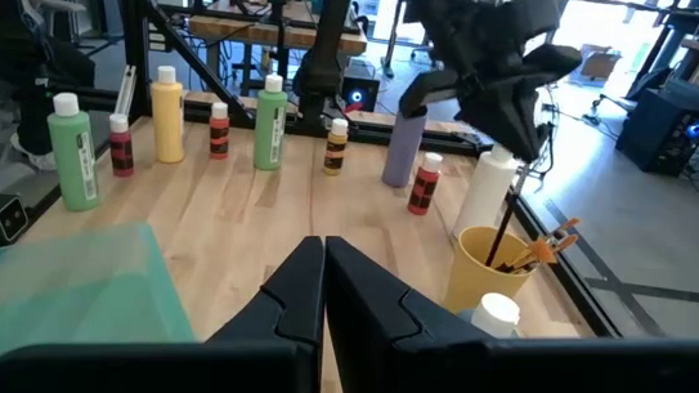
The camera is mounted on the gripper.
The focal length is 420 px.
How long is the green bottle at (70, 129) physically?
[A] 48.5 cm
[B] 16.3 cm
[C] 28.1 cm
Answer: [B]
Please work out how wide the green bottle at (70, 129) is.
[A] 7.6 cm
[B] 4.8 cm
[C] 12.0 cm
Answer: [B]
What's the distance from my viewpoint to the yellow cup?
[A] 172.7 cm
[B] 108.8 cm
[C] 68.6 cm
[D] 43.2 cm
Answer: [D]
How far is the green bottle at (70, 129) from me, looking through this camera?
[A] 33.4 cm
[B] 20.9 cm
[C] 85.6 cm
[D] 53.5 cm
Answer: [D]
